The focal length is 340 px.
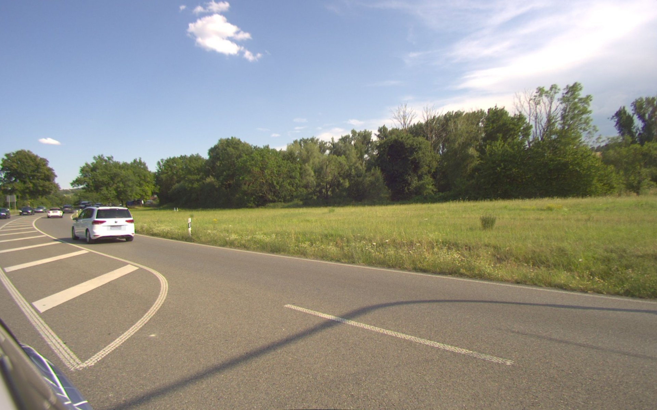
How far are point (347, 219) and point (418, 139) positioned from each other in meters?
46.1

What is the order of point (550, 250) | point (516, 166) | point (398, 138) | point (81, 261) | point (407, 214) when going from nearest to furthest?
point (550, 250) → point (81, 261) → point (407, 214) → point (516, 166) → point (398, 138)

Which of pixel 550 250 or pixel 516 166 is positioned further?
pixel 516 166

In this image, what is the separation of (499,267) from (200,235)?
12554mm

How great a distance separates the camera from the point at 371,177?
6787 cm

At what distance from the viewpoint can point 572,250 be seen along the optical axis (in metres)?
7.68

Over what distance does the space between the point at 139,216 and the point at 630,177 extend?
4482 cm

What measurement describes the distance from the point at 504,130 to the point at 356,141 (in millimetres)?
30501

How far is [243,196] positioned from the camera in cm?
7752

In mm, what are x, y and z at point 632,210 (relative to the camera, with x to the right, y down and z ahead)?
(11979, 256, 13213)

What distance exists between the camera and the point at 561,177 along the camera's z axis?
130ft

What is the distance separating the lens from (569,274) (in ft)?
22.3

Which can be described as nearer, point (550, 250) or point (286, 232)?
point (550, 250)

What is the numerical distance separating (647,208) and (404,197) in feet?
151

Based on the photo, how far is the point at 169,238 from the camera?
58.1 ft

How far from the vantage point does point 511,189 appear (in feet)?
136

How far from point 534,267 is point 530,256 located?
3.73 ft

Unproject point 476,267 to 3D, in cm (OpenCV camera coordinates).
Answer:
(357, 144, 793)

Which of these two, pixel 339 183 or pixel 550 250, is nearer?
pixel 550 250

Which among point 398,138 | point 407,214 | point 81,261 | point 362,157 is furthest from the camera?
point 362,157

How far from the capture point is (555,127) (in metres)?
42.9

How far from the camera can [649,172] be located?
3414 cm

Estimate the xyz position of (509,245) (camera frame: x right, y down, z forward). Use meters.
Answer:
(4.78, 1.04, 8.79)
